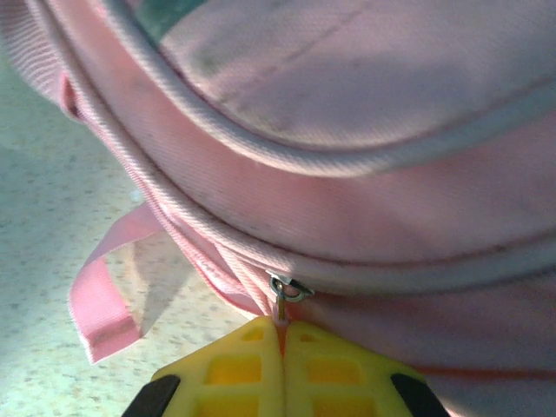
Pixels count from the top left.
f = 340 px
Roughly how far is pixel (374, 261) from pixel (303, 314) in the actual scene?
around 2.4 cm
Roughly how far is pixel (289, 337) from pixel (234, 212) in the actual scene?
around 3.2 cm
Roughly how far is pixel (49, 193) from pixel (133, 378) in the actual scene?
around 13.7 cm
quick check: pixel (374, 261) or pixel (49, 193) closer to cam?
pixel (374, 261)
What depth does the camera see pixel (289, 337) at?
around 7.8 cm
